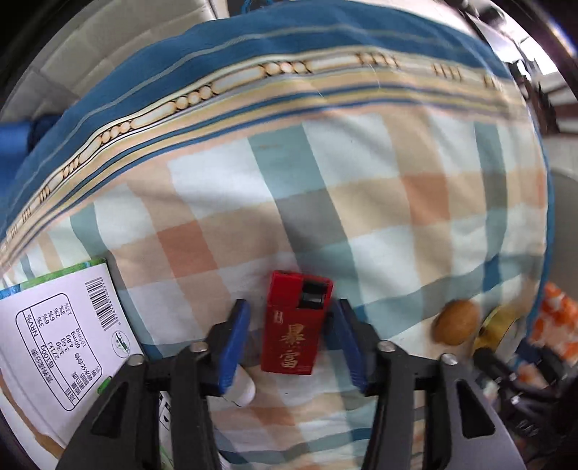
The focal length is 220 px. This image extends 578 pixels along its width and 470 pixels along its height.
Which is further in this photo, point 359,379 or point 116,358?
point 116,358

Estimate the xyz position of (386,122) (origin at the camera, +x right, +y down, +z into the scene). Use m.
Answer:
(0.053, -0.067, 0.100)

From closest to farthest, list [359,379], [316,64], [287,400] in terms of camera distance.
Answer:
[359,379] < [316,64] < [287,400]

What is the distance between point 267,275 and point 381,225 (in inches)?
2.81

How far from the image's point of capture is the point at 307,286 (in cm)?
11.4

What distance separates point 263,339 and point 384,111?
14.9 cm

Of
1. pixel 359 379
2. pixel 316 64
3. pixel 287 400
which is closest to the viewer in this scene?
pixel 359 379

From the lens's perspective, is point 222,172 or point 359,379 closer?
point 359,379

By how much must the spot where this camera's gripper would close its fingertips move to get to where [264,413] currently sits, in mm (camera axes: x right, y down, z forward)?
(-21, 105, 14)

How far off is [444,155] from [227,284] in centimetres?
15.6

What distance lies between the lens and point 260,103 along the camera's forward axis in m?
0.096

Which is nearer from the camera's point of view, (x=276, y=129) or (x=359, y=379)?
(x=359, y=379)

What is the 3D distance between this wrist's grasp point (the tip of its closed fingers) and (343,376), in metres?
0.073

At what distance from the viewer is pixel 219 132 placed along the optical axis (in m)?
0.100

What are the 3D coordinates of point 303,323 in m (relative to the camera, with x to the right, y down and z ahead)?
(0.008, 0.045, 0.121)

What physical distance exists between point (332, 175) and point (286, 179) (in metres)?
0.024

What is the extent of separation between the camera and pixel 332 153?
106 mm

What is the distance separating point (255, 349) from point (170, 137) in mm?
138

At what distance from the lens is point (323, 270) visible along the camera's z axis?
124 millimetres

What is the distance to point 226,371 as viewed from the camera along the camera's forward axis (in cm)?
6.9

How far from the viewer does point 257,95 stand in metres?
0.094

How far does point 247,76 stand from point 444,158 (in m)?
0.124

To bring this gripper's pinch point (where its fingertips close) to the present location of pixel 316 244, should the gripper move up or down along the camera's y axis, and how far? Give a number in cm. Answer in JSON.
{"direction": "up", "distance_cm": 3.5}

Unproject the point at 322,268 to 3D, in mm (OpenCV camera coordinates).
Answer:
(18, 13, 123)

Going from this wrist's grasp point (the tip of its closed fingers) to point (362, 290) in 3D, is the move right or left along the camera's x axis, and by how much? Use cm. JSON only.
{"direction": "right", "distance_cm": 4.5}

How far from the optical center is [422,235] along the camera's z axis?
0.397 feet

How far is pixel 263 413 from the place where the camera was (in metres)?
0.145
